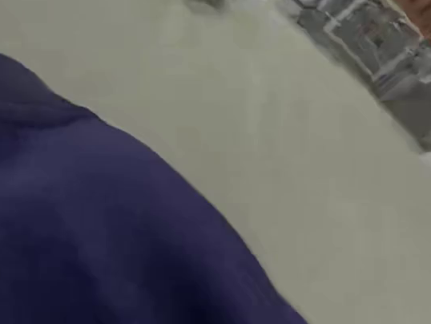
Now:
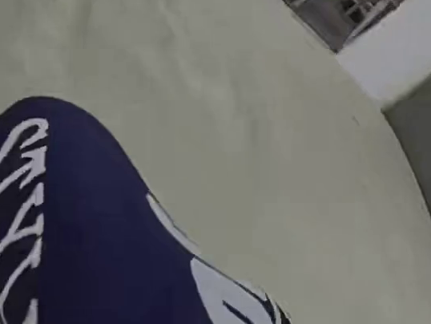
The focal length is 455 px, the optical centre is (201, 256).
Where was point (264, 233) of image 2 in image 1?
[366, 312]
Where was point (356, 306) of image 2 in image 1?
out of view
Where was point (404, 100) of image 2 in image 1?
out of view
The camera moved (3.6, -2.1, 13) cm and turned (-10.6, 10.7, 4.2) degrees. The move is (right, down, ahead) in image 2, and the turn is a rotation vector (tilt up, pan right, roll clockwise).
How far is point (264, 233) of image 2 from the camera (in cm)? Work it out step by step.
Match in image 1: (366, 312)
Lens distortion: too large to triangulate
Depth by eye ≈ 35.7 cm
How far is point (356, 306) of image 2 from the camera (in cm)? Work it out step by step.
Match in image 1: out of view, so can't triangulate
Depth by eye ≈ 41.9 cm
